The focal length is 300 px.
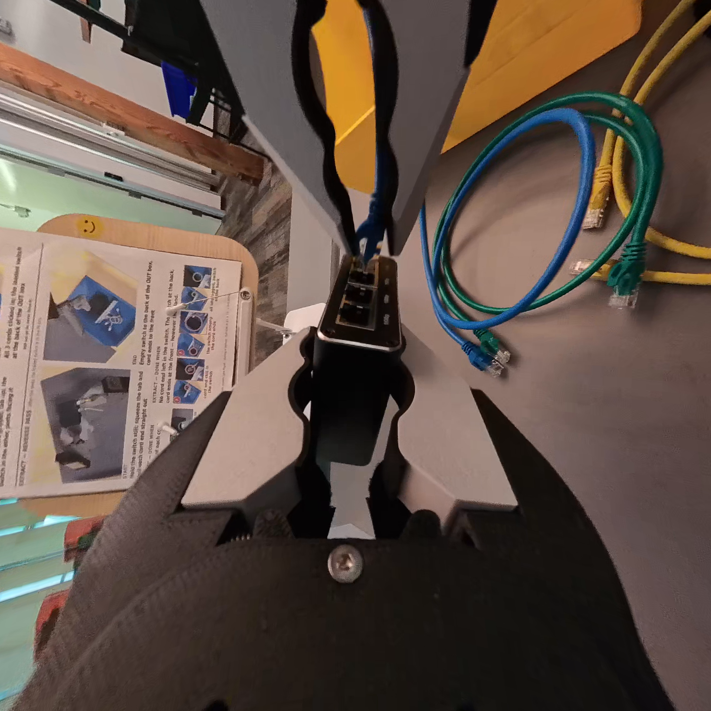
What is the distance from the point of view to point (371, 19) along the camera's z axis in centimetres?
8.6

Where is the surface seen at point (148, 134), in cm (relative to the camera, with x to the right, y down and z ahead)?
(-158.6, -169.7, 228.8)

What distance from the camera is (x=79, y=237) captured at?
1.091 feet

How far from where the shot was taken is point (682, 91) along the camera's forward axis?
18.0 cm

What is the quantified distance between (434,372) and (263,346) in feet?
9.125

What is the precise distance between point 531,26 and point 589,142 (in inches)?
3.21

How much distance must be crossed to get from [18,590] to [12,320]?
5.414 m

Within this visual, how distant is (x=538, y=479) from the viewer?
2.65 inches

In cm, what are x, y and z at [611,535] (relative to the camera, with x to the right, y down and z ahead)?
(16.8, 11.8, 19.5)

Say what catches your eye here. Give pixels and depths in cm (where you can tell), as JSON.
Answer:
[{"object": "yellow box", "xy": [519, 65], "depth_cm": 21.2}, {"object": "blue cord", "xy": [556, 270]}, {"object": "grey table", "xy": [607, 459], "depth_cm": 19.9}, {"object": "green cord", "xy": [538, 300]}]

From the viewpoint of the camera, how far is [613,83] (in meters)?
0.207

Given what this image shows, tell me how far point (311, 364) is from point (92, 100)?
3152 mm

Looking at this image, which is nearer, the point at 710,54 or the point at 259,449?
the point at 259,449

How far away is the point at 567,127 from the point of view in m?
0.228

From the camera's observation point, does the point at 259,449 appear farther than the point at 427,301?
No

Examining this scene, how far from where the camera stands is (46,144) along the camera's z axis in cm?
287.2

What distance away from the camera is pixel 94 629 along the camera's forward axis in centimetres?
4.6

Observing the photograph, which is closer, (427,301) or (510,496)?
(510,496)
